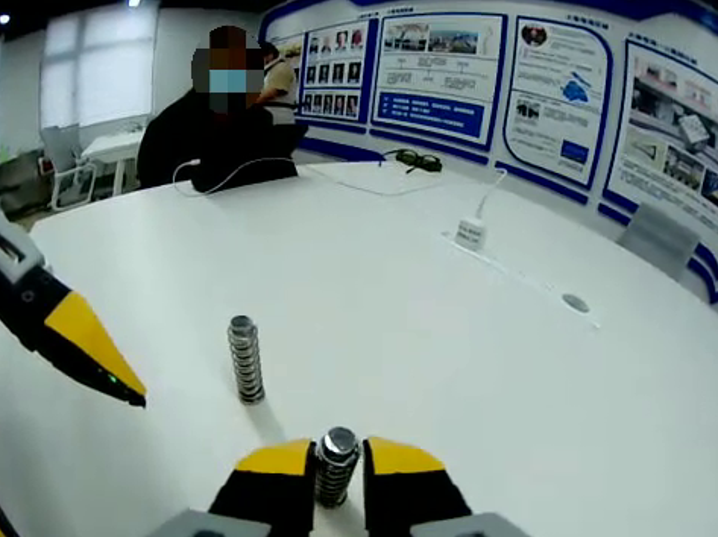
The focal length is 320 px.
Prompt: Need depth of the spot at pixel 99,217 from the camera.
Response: ~40.0 centimeters

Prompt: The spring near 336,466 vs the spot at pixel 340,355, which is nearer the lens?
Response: The spring near 336,466

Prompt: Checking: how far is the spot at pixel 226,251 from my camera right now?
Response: ~33.7 centimeters

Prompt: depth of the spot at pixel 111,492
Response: ~9.4 centimeters

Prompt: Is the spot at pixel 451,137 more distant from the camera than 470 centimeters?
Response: No

